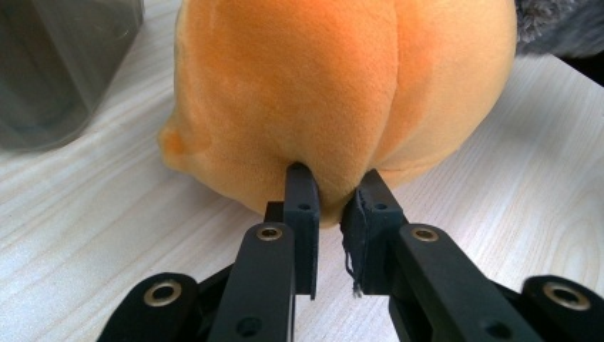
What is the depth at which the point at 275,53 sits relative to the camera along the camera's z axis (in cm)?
7.8

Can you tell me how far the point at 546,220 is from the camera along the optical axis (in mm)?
194

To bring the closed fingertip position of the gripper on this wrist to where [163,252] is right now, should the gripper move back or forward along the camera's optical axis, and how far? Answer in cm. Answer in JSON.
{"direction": "forward", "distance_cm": 2.4}

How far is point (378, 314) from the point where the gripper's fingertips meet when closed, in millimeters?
72

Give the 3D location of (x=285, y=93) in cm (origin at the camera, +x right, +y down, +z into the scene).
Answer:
(-0.4, -2.1, 8.3)

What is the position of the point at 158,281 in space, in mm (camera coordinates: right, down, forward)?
(-28, 22, 61)

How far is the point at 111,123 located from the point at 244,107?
11.1 centimetres

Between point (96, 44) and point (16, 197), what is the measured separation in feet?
0.26

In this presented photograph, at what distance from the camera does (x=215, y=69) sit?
0.09 m

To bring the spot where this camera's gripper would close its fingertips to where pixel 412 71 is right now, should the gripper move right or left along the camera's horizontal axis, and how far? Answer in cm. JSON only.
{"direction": "right", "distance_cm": 2.4}

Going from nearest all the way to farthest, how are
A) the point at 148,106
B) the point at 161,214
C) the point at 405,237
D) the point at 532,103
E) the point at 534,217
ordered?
1. the point at 405,237
2. the point at 161,214
3. the point at 148,106
4. the point at 534,217
5. the point at 532,103

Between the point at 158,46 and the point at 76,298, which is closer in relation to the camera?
the point at 76,298

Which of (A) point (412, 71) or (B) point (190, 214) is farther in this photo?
(B) point (190, 214)

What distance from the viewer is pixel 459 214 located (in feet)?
0.60

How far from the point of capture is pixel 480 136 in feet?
0.72

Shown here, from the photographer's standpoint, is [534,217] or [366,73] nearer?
[366,73]

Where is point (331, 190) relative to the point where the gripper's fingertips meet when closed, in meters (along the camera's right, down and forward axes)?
(-0.001, -0.002, -0.021)

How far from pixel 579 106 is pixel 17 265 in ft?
1.28

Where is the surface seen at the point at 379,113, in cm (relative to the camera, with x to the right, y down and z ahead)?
(2.0, -1.5, 7.8)

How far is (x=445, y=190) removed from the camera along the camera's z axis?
188 millimetres

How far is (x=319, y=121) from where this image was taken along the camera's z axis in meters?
0.08

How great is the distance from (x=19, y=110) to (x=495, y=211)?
0.24 meters

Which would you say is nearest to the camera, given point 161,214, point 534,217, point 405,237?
point 405,237

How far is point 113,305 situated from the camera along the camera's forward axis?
0.12 m

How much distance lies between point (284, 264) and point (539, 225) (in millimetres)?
199

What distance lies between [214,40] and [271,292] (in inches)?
2.62

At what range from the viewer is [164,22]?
207mm
